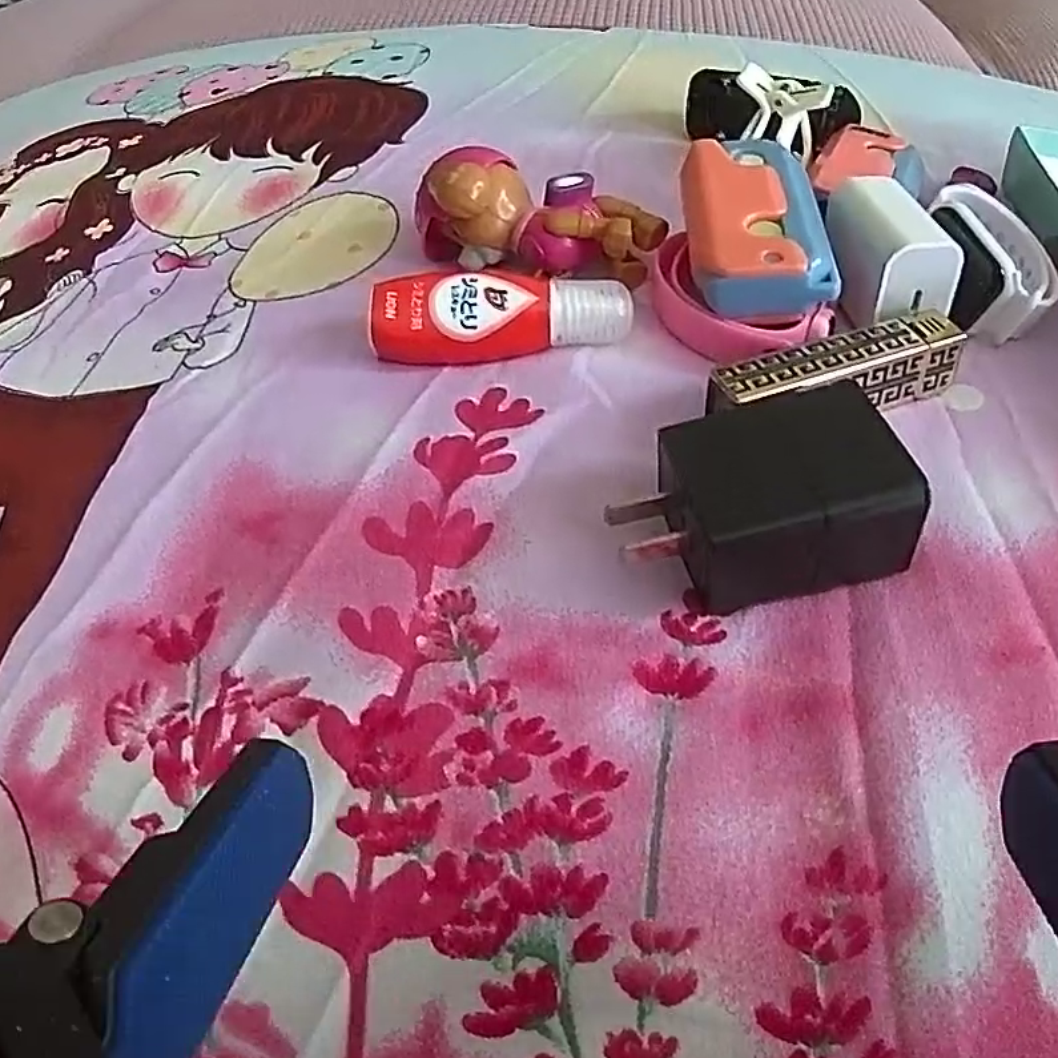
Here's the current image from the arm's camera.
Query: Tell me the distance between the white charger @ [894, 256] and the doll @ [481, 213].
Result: 12 centimetres
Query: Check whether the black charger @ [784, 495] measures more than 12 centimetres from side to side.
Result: Nope
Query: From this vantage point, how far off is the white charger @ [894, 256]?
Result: 22 centimetres
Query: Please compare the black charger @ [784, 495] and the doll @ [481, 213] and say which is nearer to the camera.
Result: The black charger
